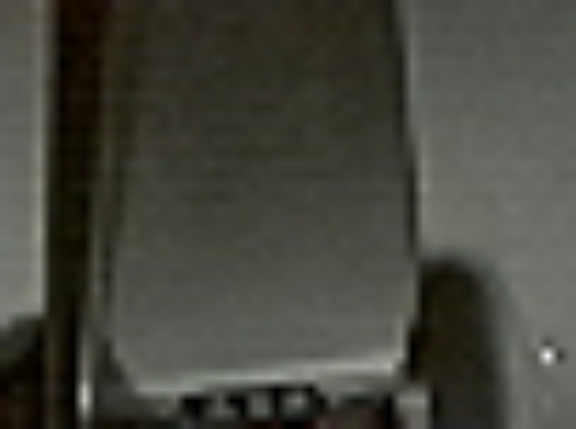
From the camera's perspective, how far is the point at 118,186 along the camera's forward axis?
55.9 cm

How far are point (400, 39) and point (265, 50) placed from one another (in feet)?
0.309

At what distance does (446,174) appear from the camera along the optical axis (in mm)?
433

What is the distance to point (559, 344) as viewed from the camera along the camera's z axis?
40.2cm

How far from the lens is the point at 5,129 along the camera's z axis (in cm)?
55.2

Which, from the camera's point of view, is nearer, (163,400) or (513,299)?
(513,299)

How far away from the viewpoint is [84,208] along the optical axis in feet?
1.814

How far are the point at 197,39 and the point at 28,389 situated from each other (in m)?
0.194

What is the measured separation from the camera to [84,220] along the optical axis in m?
0.553

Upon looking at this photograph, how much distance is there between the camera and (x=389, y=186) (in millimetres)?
478

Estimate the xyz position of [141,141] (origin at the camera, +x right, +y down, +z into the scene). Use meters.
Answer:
(-0.075, -0.039, 0.557)

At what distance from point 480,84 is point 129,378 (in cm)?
23.4

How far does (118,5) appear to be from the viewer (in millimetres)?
581

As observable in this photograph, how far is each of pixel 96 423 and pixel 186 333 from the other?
0.197ft

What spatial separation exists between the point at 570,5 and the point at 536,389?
16.2cm

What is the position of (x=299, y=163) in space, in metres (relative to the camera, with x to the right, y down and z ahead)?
(0.007, -0.025, 0.506)

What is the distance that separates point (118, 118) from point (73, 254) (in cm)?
7.7

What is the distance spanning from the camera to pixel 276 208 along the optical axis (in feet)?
1.668

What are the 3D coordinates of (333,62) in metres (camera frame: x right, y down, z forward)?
(0.023, -0.076, 0.504)
